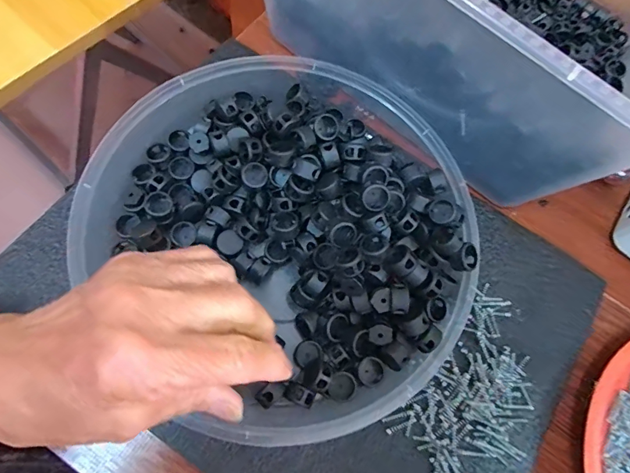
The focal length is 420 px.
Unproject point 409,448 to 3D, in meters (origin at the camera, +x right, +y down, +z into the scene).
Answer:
(0.057, 0.126, 0.252)

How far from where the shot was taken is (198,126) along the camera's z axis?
280 mm

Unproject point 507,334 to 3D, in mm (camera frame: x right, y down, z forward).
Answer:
(128, 65, 279)

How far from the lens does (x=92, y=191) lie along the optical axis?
0.808 feet

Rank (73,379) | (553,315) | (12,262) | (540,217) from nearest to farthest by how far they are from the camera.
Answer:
(73,379)
(12,262)
(553,315)
(540,217)

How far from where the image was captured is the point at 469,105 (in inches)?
10.12

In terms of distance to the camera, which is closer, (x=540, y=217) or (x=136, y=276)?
(x=136, y=276)

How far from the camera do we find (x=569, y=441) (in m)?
0.274

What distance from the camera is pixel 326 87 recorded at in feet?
1.094

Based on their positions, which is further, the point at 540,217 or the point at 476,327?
the point at 540,217

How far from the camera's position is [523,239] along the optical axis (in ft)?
1.002

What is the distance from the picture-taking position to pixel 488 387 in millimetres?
265

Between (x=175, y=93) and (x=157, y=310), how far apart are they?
0.543 feet

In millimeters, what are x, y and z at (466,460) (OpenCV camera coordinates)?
(91, 134, 253)

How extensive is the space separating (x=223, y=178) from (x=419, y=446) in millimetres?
202

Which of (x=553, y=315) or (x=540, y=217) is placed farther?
(x=540, y=217)

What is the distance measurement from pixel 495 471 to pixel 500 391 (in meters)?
0.046

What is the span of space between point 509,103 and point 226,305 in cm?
19.2

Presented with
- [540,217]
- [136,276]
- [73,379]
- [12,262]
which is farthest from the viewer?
[540,217]

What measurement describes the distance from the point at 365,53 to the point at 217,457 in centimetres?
27.2

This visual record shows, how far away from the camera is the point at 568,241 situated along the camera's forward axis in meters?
0.321

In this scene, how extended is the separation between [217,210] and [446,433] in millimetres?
197

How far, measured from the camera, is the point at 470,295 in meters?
0.251
